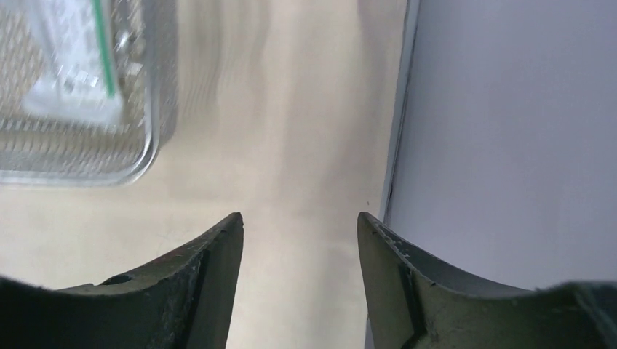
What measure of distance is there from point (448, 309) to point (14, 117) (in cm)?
27.3

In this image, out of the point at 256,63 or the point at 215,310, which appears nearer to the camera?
the point at 215,310

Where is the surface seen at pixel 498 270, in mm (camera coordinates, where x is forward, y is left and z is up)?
(168, -102, -50)

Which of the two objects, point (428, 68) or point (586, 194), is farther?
point (428, 68)

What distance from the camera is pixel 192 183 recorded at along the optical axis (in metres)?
0.230

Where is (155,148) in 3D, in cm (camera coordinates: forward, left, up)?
(16.7, 8.2, 1.5)

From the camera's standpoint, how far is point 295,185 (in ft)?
0.795

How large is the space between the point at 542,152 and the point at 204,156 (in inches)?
7.98

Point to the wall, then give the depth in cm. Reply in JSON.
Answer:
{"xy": [509, 109], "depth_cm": 16.5}

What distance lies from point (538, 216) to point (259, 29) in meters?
0.200

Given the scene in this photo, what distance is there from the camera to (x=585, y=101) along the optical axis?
0.418 ft

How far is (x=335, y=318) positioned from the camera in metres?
0.270

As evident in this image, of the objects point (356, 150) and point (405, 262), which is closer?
point (405, 262)

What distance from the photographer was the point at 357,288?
268mm

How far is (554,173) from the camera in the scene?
0.139 meters

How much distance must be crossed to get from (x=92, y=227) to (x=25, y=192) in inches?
1.91

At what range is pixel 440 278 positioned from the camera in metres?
0.077

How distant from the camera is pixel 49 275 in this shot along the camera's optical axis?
226 mm
